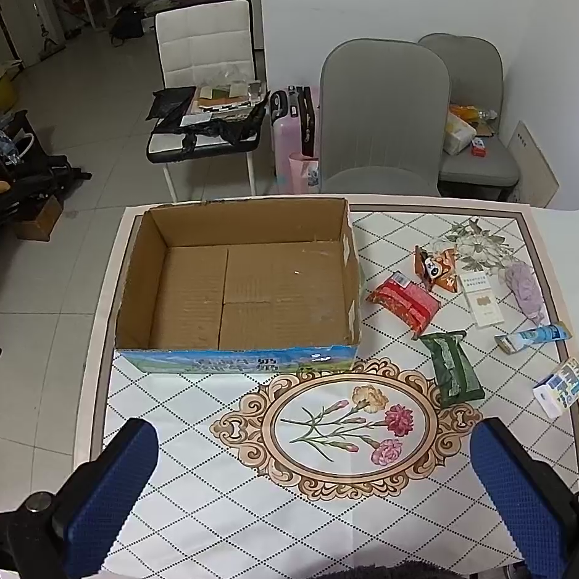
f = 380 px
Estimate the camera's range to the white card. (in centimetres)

I'd estimate 60.5 centimeters.

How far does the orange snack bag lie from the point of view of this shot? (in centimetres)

Its depth is about 59.3 centimeters.

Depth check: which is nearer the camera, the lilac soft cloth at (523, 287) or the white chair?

It looks like the lilac soft cloth is nearer.

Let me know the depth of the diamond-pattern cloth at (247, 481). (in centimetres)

About 47.9 centimeters from the camera.

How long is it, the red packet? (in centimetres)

About 10.1 centimeters, I think.

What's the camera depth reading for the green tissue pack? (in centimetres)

51.8 centimeters.

